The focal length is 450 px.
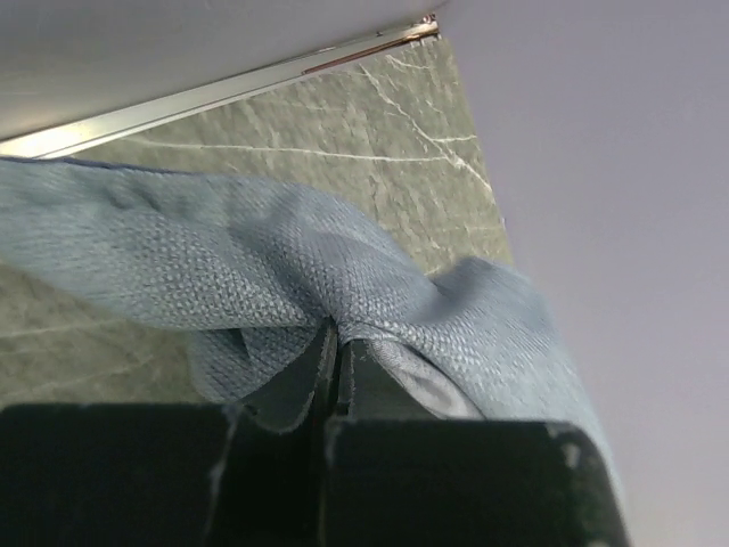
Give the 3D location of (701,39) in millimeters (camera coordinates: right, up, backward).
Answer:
(270, 189, -353)

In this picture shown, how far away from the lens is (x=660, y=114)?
396 mm

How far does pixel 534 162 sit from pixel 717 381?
305mm

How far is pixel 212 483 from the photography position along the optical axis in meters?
0.034

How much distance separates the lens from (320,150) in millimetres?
407

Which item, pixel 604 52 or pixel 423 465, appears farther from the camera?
pixel 604 52

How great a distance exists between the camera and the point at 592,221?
488 millimetres

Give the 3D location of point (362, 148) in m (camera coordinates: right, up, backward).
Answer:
(0.000, 0.124, -0.434)

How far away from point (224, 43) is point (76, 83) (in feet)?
0.299

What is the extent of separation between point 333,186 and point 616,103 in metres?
0.279

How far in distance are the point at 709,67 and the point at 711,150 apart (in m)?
0.068

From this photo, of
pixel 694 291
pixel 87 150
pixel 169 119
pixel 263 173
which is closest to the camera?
pixel 87 150

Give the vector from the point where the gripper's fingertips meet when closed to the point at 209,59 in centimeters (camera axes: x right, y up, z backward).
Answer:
(-9.8, 16.3, -14.8)

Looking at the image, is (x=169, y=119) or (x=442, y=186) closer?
(x=169, y=119)

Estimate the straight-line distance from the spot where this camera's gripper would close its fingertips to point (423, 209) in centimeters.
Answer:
35.6

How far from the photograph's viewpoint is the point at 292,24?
30.6 cm

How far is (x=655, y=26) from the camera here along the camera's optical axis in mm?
370

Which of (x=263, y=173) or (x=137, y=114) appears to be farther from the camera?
(x=263, y=173)

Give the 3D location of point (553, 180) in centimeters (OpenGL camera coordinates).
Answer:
(21.4, 10.8, -49.9)

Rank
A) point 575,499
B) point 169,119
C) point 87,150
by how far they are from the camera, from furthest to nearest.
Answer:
point 169,119, point 87,150, point 575,499

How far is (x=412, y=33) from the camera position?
47.4 centimetres

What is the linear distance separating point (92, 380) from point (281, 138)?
0.237m

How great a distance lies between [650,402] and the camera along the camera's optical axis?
542mm

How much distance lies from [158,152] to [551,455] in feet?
1.155

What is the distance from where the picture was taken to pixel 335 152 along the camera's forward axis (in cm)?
41.6

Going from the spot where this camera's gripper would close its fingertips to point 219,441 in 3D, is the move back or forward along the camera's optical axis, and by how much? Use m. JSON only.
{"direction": "back", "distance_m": 0.115}

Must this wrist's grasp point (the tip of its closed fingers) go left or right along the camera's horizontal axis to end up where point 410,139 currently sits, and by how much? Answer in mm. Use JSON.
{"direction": "right", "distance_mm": 56}
